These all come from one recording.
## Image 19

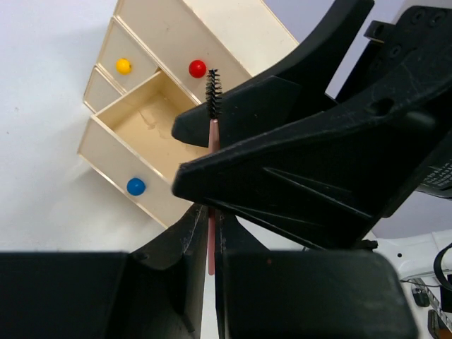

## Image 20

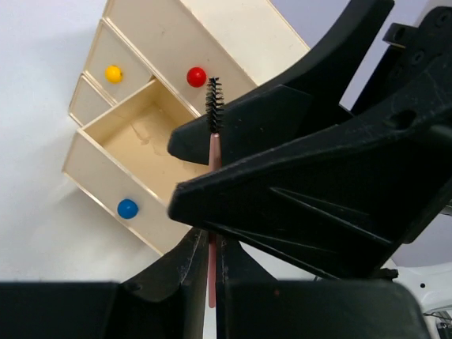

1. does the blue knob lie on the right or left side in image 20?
left
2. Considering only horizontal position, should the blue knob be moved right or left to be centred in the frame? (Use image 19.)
right
